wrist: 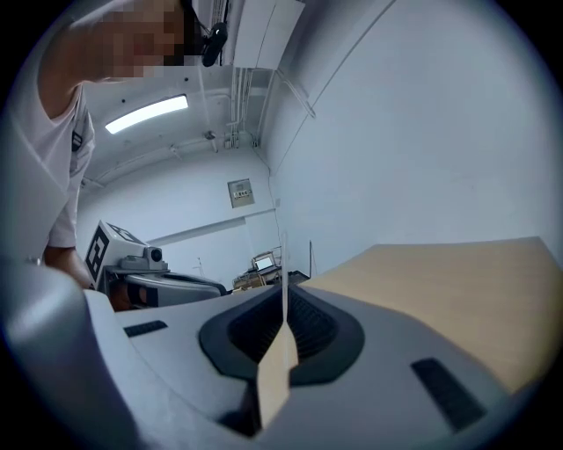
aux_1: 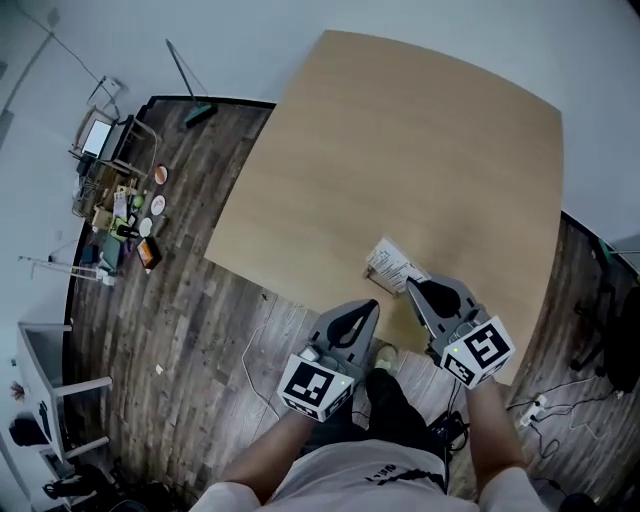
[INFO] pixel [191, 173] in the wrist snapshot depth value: 2.29 m.
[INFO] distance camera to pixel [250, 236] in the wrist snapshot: 2.57 m.
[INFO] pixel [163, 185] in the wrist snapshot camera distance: 2.10 m.
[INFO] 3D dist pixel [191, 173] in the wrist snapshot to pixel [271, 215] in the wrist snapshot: 1.88 m.
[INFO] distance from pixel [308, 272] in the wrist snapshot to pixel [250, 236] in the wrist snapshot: 1.29 m.
